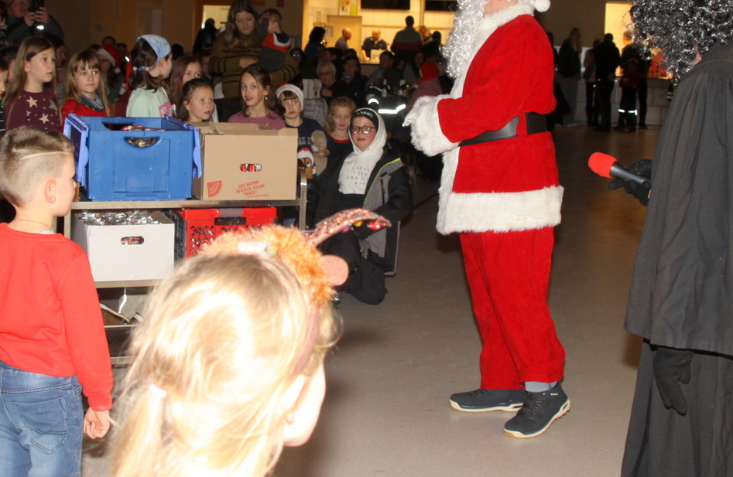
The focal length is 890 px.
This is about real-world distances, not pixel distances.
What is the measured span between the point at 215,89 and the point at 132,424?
7528 millimetres

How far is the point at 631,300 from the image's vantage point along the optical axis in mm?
2406

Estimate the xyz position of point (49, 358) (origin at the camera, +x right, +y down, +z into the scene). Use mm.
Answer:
(-808, 307, 2215)

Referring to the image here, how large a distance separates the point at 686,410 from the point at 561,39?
51.0 ft

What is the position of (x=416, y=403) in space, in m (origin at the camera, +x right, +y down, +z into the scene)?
(0.22, 0.76, 4.18)

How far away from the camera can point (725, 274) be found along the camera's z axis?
2289 millimetres

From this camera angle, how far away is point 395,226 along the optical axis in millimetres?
5904

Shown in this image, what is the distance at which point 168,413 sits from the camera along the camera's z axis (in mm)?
1171

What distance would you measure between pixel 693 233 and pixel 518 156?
1.43 m

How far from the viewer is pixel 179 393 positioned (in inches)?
45.4

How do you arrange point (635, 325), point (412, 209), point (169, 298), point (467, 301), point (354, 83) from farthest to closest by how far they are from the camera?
point (354, 83), point (412, 209), point (467, 301), point (635, 325), point (169, 298)

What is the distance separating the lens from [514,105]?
3.64 metres

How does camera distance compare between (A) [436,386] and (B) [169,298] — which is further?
(A) [436,386]

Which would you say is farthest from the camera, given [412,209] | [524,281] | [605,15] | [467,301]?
[605,15]

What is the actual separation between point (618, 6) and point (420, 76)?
22.6 ft

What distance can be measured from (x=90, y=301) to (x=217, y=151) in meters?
2.08

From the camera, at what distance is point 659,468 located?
246 centimetres

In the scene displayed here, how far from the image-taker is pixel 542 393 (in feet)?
12.7

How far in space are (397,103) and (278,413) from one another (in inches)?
389

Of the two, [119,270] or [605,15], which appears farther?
[605,15]

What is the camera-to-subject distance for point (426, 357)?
484 centimetres

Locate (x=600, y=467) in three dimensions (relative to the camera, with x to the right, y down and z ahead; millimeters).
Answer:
(897, 886, 3613)

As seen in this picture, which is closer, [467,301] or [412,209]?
[467,301]
